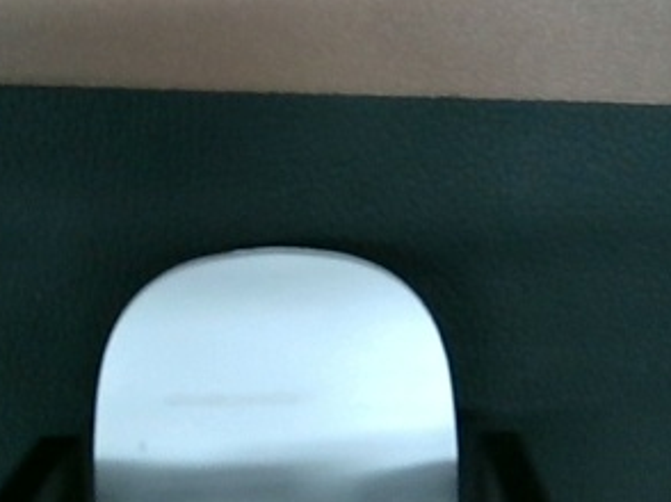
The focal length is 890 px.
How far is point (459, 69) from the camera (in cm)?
14.7
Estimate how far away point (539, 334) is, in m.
0.157
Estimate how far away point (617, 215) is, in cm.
15.3
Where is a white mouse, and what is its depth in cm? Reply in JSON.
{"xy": [279, 423], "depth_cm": 13.9}
